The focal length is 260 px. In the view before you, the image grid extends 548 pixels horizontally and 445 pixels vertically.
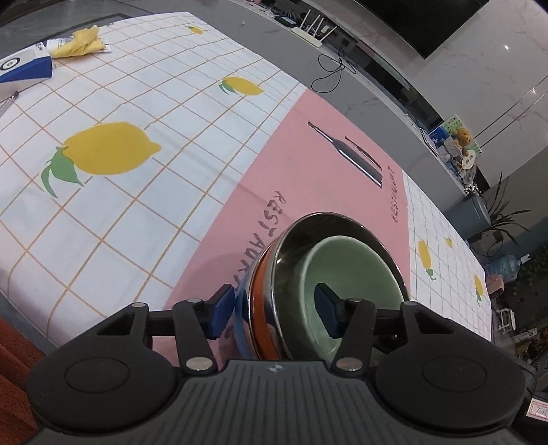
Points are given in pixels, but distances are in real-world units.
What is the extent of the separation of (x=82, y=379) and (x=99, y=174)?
193 millimetres

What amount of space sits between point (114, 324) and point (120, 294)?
9.1cm

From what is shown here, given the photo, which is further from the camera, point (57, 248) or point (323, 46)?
point (323, 46)

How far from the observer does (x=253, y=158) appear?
28.6 centimetres

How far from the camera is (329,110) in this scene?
475mm

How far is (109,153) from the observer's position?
19.3 centimetres

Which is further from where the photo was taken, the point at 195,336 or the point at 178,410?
the point at 195,336

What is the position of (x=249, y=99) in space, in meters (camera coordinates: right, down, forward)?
(-0.038, -0.193, 0.345)

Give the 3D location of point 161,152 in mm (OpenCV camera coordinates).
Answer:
(-111, -75, 225)

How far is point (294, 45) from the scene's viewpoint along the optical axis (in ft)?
3.635

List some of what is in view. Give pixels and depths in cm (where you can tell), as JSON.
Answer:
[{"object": "blue-white box", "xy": [24, 67]}, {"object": "green bowl", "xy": [346, 270], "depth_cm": 17.8}, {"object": "lemon-print tablecloth", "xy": [137, 103], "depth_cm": 23.5}, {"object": "steel bowl", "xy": [291, 246]}, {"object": "pink mat", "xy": [308, 171], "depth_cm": 32.9}, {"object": "yellow cloth", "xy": [81, 43]}]

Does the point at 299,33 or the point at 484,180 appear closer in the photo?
the point at 299,33

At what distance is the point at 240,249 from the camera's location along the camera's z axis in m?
0.224

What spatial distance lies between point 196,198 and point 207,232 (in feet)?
0.115

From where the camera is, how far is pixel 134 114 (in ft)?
0.743

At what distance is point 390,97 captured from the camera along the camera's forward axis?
4.394ft

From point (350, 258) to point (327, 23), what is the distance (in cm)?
156.7

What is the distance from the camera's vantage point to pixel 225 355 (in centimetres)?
16.5
